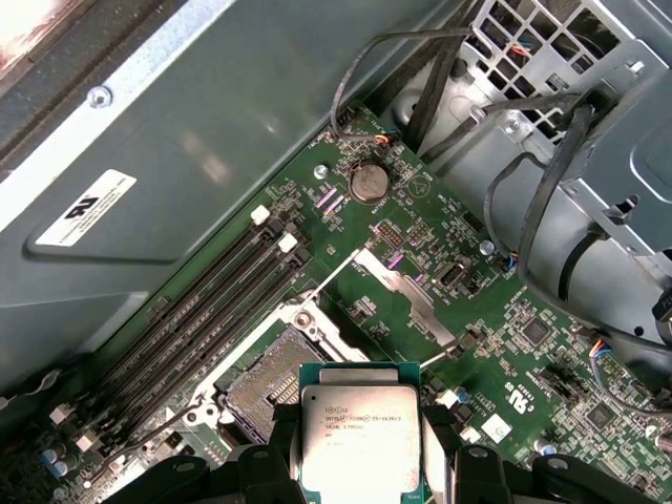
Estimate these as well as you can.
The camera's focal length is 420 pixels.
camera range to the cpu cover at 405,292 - 22.9 cm
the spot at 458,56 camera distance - 24.0 cm
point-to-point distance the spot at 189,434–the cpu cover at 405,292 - 14.3 cm
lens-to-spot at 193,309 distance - 22.9 cm
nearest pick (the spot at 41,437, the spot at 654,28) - the spot at 654,28
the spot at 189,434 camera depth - 22.8 cm
